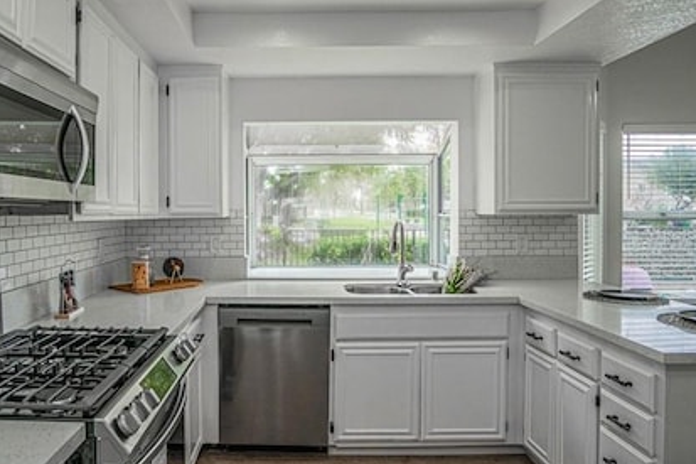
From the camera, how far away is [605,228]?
3.96 metres

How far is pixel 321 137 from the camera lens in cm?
386

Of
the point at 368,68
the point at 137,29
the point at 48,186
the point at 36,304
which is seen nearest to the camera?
the point at 48,186

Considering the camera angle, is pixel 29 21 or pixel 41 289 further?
pixel 41 289

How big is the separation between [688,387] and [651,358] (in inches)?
5.5

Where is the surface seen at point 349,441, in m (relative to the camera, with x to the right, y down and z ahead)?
(0.00, 1.16, 2.99)

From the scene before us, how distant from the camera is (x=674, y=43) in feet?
13.0

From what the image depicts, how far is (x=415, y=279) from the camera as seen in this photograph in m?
3.71

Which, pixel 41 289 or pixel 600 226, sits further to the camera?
pixel 600 226

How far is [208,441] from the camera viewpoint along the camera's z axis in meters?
2.92

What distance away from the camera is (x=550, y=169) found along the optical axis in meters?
3.45

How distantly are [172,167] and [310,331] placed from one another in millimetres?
1317

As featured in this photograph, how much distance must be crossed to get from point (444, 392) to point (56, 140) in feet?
7.81

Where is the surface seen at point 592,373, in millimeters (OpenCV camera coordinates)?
(1024, 602, 2435)

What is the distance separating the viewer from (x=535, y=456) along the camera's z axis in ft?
9.77

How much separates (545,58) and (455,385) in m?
1.98

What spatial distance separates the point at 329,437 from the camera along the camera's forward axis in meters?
2.99

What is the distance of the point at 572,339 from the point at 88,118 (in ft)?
7.49

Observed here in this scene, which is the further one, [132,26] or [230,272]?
[230,272]

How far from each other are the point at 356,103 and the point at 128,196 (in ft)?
5.78

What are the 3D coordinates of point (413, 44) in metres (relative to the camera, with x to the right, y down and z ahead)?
(0.35, -1.03, 2.98)

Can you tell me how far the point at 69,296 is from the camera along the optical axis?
2.25 metres

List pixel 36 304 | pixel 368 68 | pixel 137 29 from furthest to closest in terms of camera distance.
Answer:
pixel 368 68 → pixel 137 29 → pixel 36 304
